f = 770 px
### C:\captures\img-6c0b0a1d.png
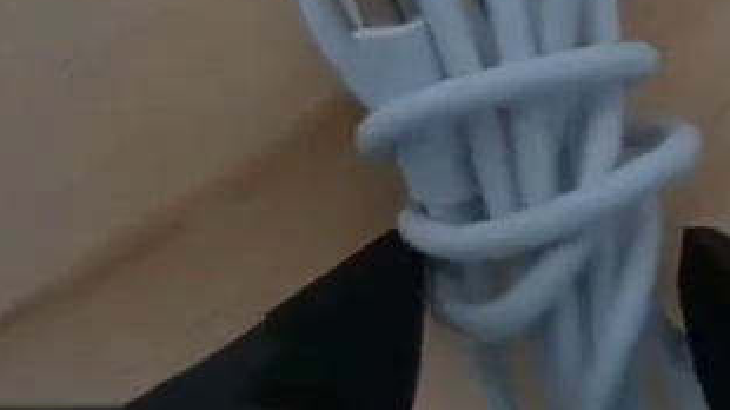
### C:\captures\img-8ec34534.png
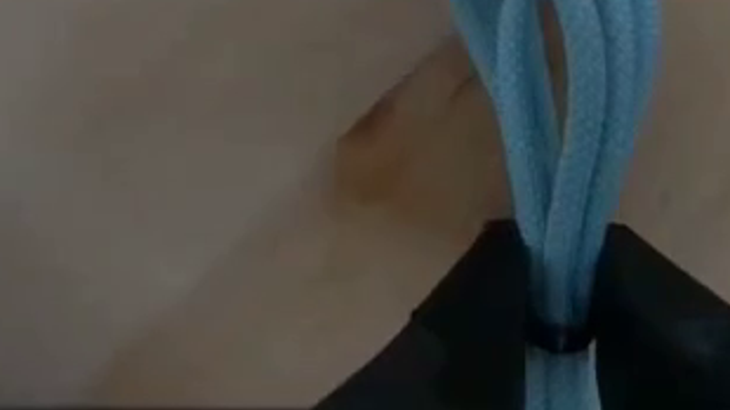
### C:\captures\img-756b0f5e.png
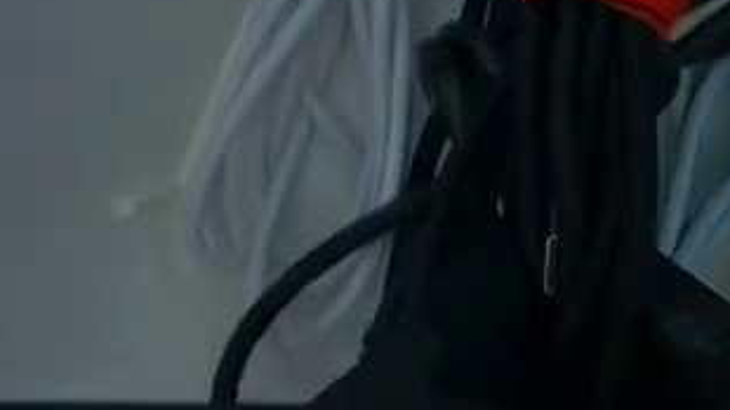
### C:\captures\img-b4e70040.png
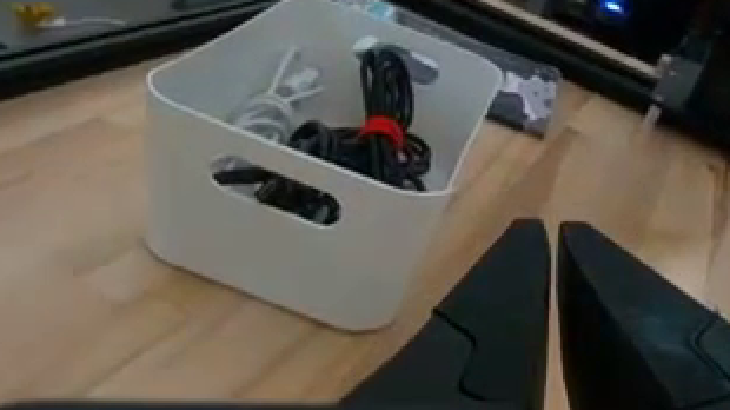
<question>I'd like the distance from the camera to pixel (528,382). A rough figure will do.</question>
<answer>Approx. 64 millimetres</answer>
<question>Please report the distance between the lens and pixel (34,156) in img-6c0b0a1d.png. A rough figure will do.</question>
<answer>Approx. 118 millimetres</answer>
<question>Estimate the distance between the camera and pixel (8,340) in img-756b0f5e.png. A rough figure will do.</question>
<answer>Approx. 189 millimetres</answer>
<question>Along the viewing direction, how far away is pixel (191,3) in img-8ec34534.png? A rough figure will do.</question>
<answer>Approx. 126 millimetres</answer>
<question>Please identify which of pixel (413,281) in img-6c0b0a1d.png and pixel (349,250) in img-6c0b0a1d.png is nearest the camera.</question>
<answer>Pixel (413,281) in img-6c0b0a1d.png</answer>
